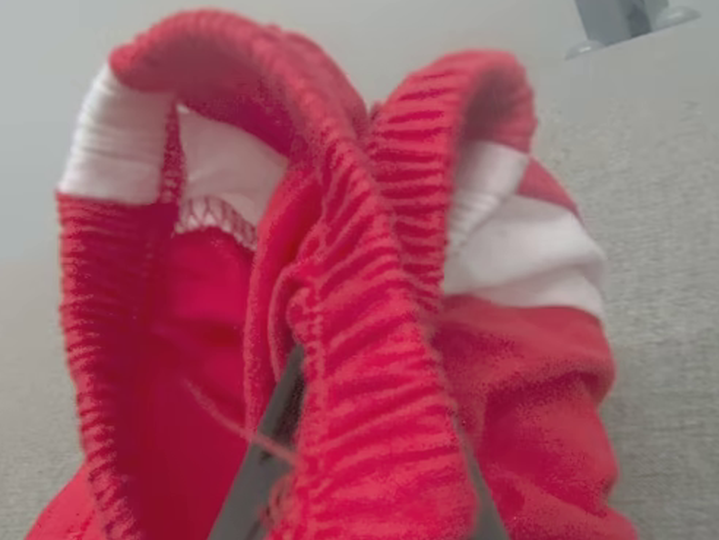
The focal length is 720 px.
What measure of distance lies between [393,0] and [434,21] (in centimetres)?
4.1

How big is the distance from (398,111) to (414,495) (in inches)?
2.02

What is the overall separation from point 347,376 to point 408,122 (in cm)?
3.7

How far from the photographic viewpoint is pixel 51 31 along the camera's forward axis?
765 mm

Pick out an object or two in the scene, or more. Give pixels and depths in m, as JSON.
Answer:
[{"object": "ribbed red cloth", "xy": [364, 401], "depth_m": 0.074}]

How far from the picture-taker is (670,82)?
0.984 feet

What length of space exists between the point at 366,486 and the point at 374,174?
4.1 cm

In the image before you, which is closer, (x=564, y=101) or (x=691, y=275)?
(x=691, y=275)

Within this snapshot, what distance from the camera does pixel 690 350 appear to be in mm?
194

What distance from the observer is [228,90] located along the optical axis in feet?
0.346

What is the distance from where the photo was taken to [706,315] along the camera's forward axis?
200mm

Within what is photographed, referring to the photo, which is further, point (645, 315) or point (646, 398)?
point (645, 315)

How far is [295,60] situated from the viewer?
0.093 metres

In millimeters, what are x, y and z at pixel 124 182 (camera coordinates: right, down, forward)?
(-37, -14, 112)

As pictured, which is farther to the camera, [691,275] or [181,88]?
[691,275]

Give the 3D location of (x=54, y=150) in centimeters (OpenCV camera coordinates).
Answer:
(-37.7, -14.7, 88.6)

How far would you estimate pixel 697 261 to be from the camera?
0.708ft

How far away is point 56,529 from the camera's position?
0.256m
